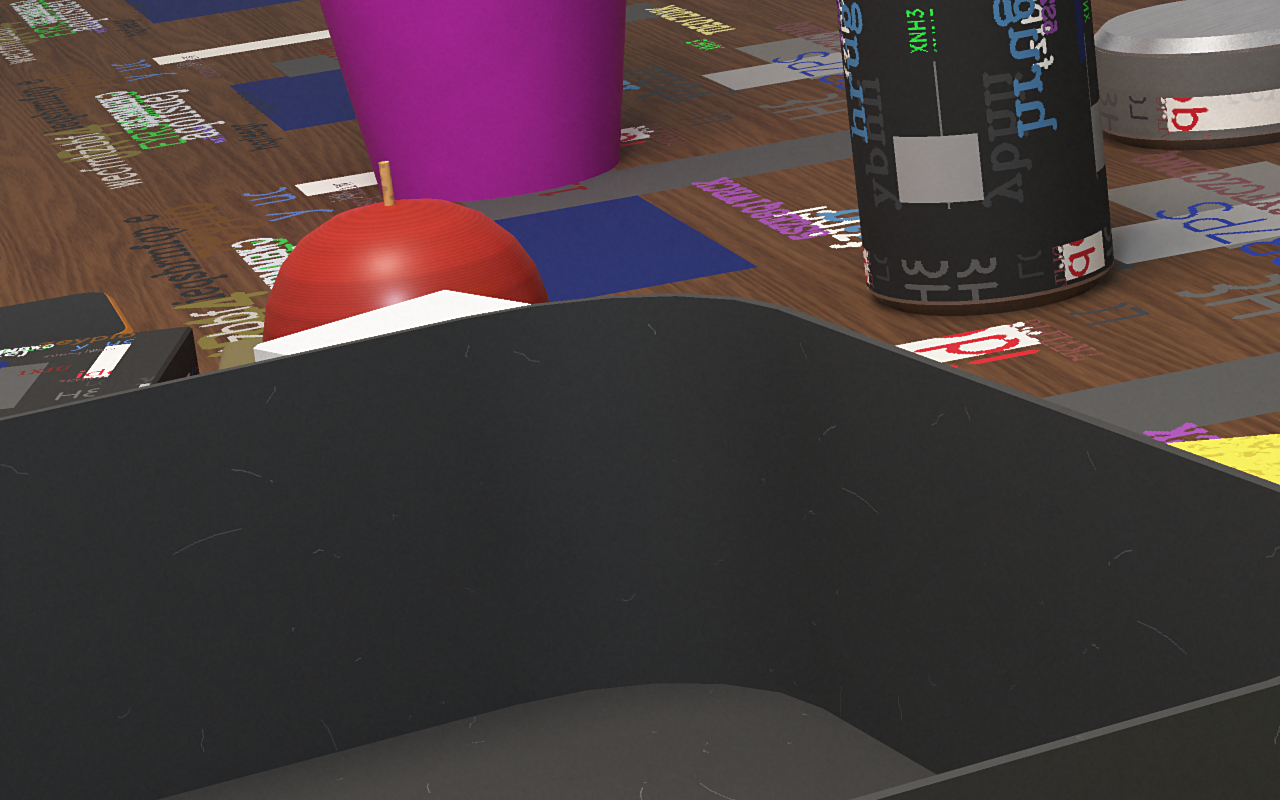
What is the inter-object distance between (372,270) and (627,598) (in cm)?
17.4

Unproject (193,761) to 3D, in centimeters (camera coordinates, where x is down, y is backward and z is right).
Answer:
(6.5, -62.9, -8.0)

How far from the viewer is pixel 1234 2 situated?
1.126 metres

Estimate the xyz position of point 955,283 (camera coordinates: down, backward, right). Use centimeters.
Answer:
(-3.0, -90.7, 8.2)

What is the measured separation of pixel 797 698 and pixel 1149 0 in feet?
2.563

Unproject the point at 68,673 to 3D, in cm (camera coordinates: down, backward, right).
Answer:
(4.8, -61.6, -10.0)

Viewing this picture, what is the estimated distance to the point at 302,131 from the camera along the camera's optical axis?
131.7cm

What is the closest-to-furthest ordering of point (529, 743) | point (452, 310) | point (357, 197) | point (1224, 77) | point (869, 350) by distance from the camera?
point (869, 350)
point (529, 743)
point (452, 310)
point (1224, 77)
point (357, 197)

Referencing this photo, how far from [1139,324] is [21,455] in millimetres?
363

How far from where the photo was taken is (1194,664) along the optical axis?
0.505m

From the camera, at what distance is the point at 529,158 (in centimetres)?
114.1

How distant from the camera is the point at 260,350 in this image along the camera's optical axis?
0.754 meters

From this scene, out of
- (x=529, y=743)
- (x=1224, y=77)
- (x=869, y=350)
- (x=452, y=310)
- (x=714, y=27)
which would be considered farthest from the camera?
(x=714, y=27)

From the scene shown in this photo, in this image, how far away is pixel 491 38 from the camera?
1123 mm

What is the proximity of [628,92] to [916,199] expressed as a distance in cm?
41.8

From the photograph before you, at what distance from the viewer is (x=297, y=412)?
625mm

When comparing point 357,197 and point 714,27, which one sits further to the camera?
point 714,27

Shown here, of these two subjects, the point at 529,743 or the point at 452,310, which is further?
the point at 452,310

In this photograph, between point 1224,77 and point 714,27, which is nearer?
point 1224,77

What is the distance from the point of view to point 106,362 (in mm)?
813

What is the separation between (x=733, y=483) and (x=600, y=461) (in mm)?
26

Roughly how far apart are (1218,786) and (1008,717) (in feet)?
0.530

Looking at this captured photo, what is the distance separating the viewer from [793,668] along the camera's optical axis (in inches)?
25.04
